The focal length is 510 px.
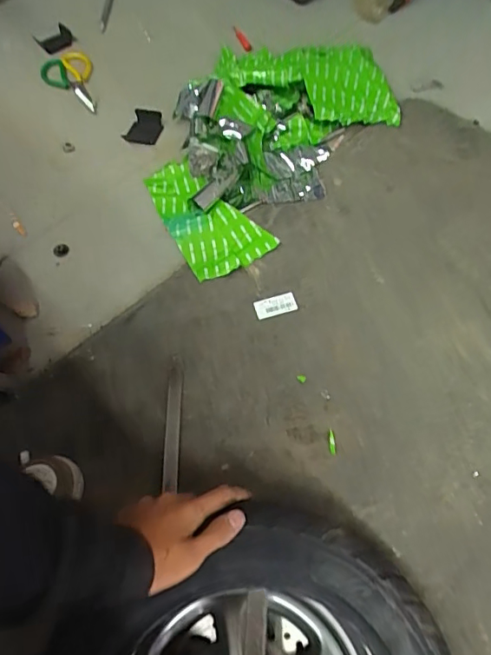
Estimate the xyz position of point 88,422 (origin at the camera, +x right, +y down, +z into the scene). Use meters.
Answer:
(-0.217, 0.131, 0.696)

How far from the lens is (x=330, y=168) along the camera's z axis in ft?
2.964

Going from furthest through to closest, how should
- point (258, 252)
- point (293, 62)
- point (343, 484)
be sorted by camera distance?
point (293, 62), point (258, 252), point (343, 484)

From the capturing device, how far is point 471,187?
0.870 metres

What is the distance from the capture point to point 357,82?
95.1cm

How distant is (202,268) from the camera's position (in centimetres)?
78.8

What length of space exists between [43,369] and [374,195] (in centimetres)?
59.8

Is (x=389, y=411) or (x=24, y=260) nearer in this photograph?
(x=389, y=411)

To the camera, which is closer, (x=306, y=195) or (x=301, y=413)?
(x=301, y=413)

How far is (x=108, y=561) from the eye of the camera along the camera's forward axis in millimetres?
400

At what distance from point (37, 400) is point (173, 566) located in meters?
0.374

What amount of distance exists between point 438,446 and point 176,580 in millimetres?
369

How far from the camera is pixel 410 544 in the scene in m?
0.583

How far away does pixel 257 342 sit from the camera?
0.723 m

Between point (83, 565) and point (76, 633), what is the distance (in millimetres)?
116

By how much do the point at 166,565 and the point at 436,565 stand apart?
1.055ft

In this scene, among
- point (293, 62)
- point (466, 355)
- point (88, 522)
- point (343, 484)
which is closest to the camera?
point (88, 522)

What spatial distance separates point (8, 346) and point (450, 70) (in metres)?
0.992

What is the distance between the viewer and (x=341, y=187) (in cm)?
87.6

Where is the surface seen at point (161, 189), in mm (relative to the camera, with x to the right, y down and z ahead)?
(-149, -244, 897)

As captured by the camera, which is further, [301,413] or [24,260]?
[24,260]

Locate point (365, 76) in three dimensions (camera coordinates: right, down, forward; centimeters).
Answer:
(22.9, -47.9, 96.4)

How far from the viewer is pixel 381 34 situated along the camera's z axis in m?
1.180
